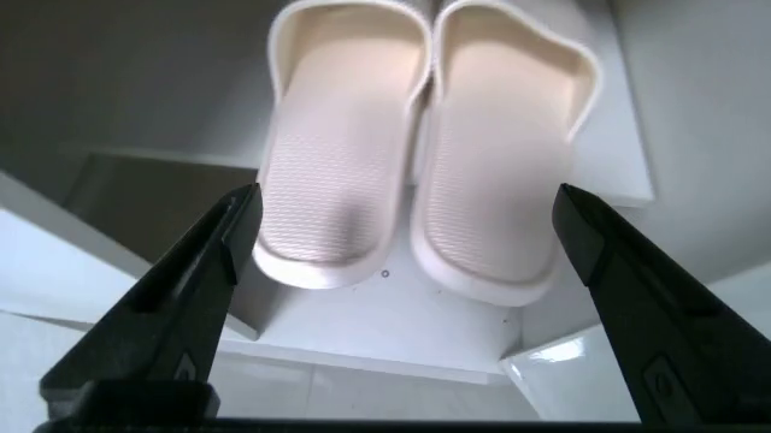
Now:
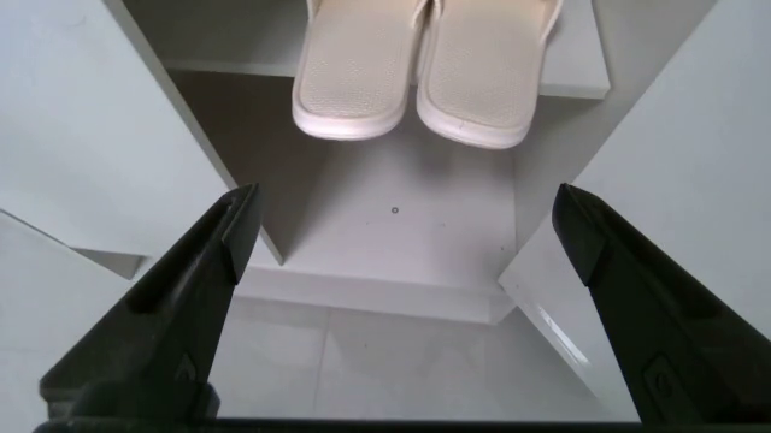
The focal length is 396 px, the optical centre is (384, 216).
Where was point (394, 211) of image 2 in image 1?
[385, 274]
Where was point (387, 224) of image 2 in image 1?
[374, 292]
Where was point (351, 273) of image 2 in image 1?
[333, 352]
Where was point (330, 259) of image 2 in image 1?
[309, 335]
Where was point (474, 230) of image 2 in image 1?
[472, 300]
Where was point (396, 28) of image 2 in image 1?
[385, 119]
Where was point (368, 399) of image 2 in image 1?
out of view
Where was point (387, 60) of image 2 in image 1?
[372, 168]
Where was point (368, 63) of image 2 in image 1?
[347, 171]
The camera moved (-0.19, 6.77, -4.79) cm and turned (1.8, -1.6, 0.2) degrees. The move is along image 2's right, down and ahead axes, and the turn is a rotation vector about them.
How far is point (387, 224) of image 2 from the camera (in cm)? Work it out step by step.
Match in image 1: (374, 292)
Lens distortion: small
Corrected for the turn = (374, 292) rotated by (-1.8, 1.6, -0.2) degrees = (385, 305)
Parallax in y = 305 - 224 = 81 px
Pixels from centre = 305 - 216 = 89 px
Depth = (focal length * move down - pixels from centre * move ahead) / parallax = (396 * 6.77 - 89 * (-4.79)) / 81 = (2680.92 - (-426.31)) / 81 = 3107.23 / 81 = 38.4 cm
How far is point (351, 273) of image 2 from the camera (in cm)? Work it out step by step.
Match in image 1: (333, 352)
Lens distortion: small
Corrected for the turn = (333, 352) rotated by (-1.8, 1.6, -0.2) degrees = (344, 366)
Parallax in y = 366 - 273 = 93 px
Pixels from centre = 366 - 216 = 150 px
Depth = (focal length * move down - pixels from centre * move ahead) / parallax = (396 * 6.77 - 150 * (-4.79)) / 93 = (2680.92 - (-718.5)) / 93 = 3399.42 / 93 = 36.6 cm
